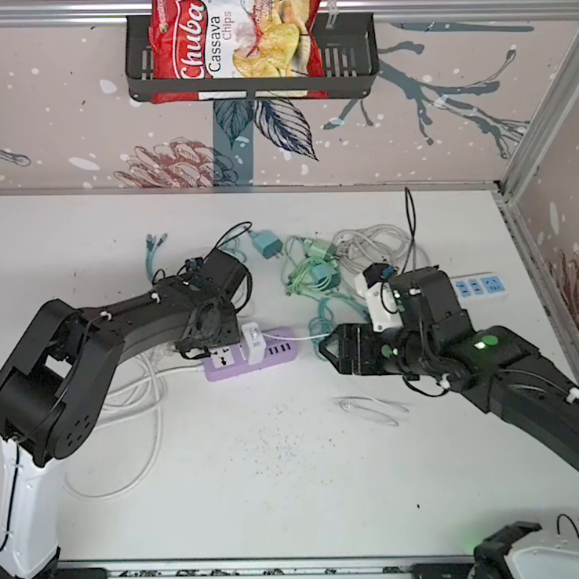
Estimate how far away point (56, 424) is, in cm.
52.1
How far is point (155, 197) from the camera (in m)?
1.298
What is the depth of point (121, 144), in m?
1.213
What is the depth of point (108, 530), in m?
0.819
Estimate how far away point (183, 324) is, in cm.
70.4
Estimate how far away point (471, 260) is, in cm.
112.7
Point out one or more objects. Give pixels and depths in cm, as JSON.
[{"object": "red cassava chips bag", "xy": [208, 42], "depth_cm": 90.8}]
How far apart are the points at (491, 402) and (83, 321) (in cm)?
41.8
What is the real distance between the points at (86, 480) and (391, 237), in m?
0.733
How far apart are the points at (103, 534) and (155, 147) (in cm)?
74.2
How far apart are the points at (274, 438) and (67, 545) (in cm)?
33.6
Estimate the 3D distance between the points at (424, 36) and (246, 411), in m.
0.736
